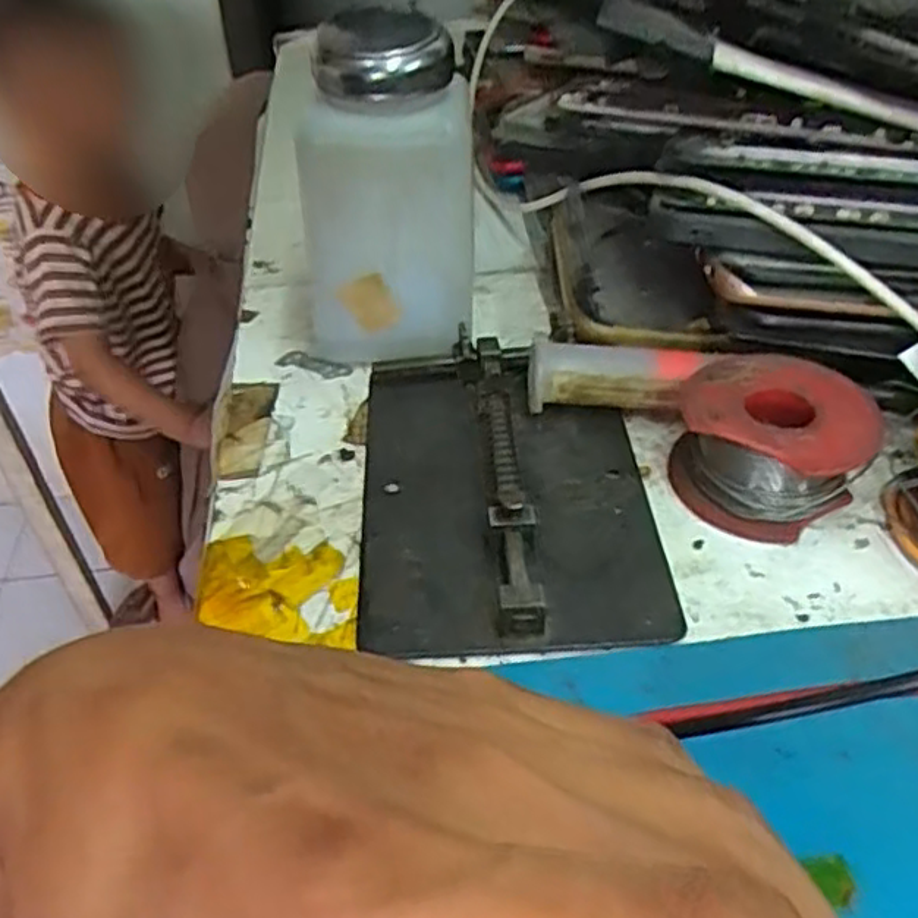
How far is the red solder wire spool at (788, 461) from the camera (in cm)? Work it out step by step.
Endpoints: (671, 450), (880, 448)
Physical size ≈ 5.8 cm
Size in pixels = √((880 - 671)² + (450 - 448)²) = 209 px
Focal length ≈ 870 px
Depth = focal length · physical size / size in pixels = 870 · 5.8 / 209 = 24.1 cm
